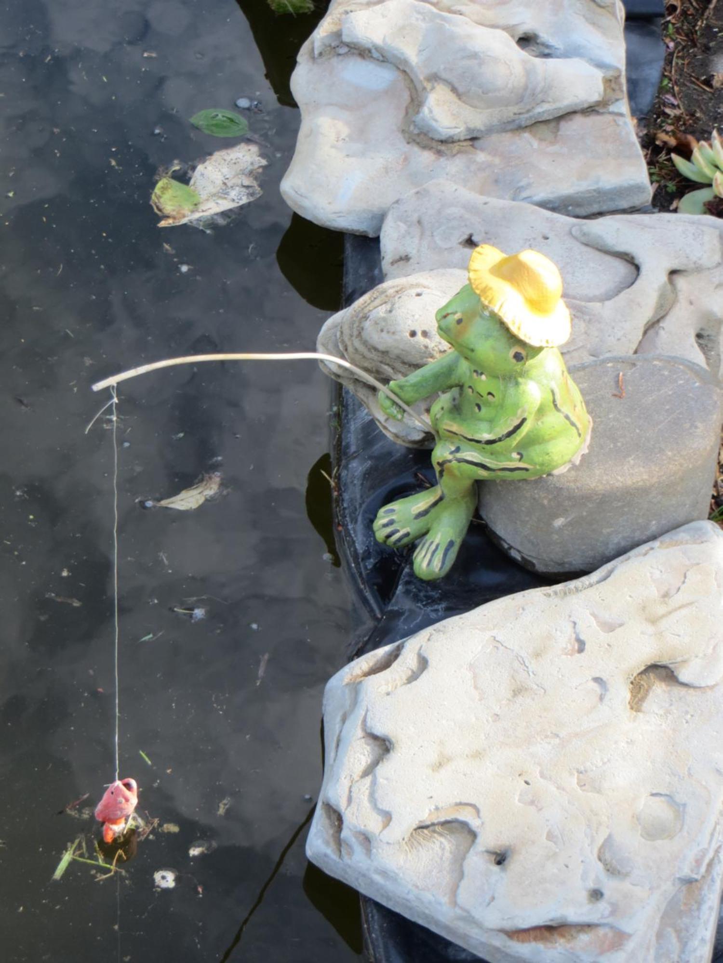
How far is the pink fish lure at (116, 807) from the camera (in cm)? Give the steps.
Endpoints: (133, 779), (105, 842)
True size ≈ 18.6 cm
Size in pixels = √((133 − 105)² + (842 − 779)²) = 69 px
Focal length ≈ 940 px
Depth = focal length × true size ÷ size in pixels = 940 × 18.6 ÷ 69 = 253.4 cm
